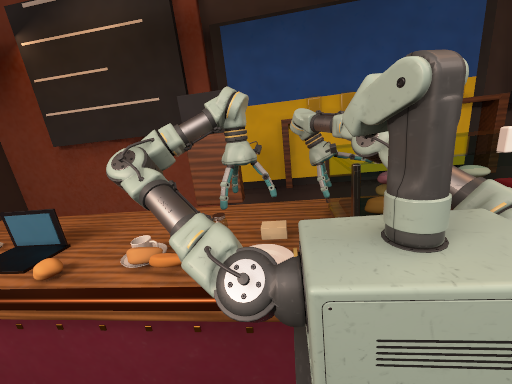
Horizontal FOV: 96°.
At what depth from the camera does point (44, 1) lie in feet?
7.848

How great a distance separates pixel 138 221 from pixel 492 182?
165.1 centimetres

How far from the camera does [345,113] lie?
0.993 ft

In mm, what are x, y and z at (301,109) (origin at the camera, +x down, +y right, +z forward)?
(-274, 151, 761)

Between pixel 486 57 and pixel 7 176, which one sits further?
pixel 7 176

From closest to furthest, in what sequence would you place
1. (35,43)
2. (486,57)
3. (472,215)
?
(472,215) < (486,57) < (35,43)

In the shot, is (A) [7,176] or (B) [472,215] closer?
(B) [472,215]

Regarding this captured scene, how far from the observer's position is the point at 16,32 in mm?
2525

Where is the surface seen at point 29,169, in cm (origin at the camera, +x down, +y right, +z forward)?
(-30.5, -306.9, 310.5)

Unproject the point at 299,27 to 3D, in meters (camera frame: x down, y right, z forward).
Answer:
(-1.575, 0.416, 2.194)

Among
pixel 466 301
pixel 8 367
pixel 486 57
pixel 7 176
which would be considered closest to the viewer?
pixel 466 301

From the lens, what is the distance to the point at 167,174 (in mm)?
2883

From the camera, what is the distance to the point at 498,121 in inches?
85.37

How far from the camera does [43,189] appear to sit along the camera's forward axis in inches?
124.84

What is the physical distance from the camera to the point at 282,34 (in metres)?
2.227

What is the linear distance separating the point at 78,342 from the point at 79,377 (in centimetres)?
24.0

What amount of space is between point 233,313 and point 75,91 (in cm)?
337.3

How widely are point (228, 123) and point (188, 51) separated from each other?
7.841 feet

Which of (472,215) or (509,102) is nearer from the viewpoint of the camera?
(472,215)

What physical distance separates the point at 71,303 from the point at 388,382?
925 millimetres

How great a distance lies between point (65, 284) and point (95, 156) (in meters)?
2.532

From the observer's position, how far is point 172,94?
251.6 cm

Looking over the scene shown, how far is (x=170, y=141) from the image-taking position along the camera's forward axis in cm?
52.1
